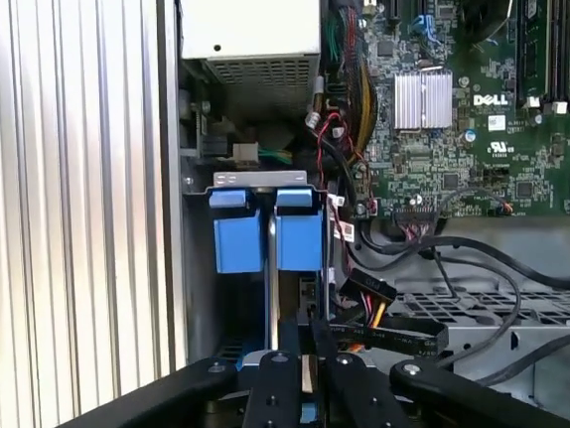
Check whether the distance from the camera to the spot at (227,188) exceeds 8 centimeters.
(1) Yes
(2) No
1
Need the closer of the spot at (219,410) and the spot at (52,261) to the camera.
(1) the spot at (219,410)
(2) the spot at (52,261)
1
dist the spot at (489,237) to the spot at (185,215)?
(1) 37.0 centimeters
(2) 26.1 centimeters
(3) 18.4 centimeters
2
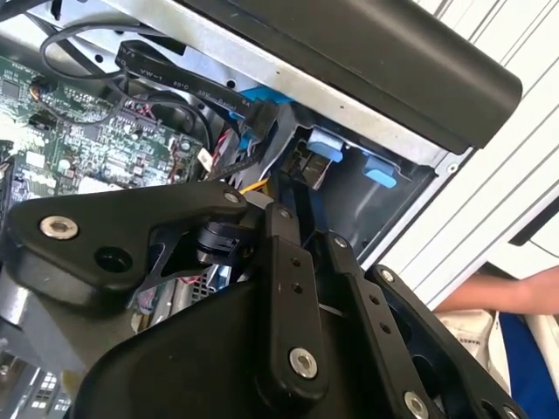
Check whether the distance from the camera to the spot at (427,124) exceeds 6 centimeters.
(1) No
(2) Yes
2
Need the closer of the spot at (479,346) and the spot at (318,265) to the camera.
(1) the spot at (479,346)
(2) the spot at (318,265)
2
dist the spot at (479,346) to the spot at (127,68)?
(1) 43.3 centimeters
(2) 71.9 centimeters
2
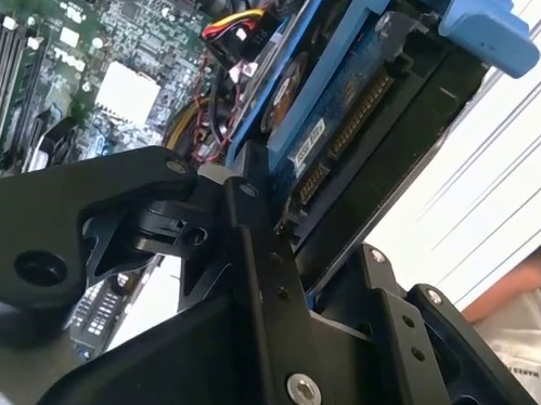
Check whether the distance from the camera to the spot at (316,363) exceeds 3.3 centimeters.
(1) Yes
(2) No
1
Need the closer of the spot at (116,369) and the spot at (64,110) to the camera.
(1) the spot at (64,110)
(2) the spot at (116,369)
2
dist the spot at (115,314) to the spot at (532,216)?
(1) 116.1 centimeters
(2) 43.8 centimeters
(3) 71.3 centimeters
2
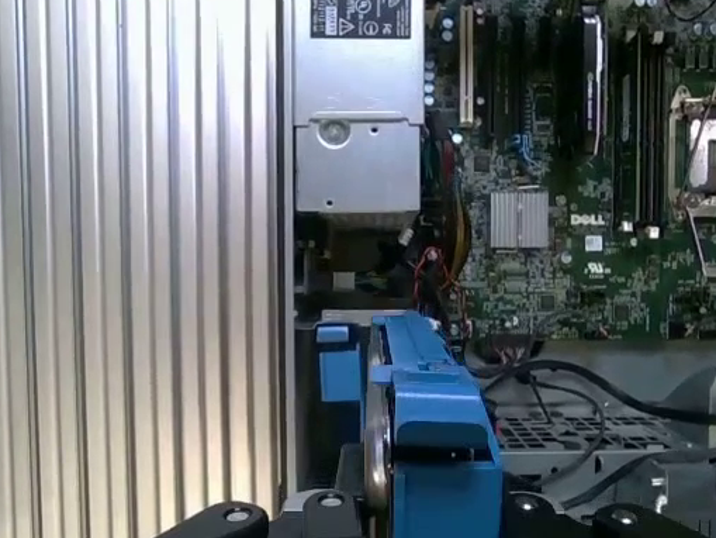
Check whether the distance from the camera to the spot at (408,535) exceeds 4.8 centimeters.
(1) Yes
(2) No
1
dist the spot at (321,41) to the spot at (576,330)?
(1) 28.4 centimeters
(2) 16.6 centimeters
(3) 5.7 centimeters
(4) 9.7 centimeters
1
